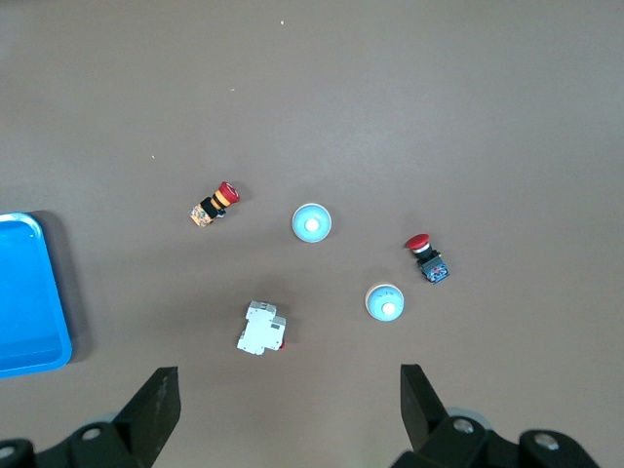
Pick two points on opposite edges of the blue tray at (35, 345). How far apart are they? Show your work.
Real span ≈ 24.8 cm
Edge pixels: (36, 221), (36, 371)
Apparent span = 371 − 221 = 150 px
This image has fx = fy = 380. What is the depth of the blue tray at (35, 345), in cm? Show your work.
Distance = focal length × real span / apparent span = 380 × 24.8 / 150 = 62.8 cm
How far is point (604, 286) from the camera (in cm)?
64.6
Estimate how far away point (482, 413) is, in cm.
67.5
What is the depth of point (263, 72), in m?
0.59
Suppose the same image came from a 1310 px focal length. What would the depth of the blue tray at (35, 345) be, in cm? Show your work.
Distance = focal length × real span / apparent span = 1310 × 24.8 / 150 = 216.6 cm
